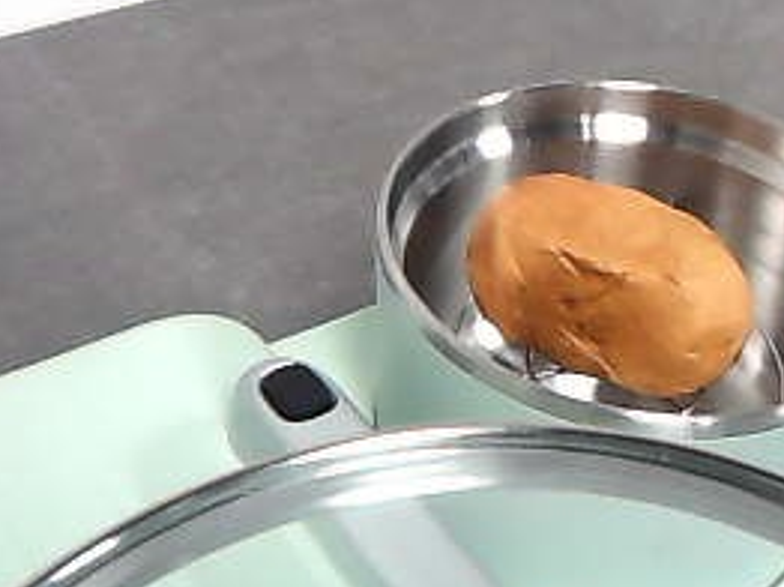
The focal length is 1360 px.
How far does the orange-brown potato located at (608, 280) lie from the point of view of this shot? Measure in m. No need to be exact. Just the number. 0.39
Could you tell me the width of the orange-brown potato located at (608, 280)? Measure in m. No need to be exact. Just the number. 0.06
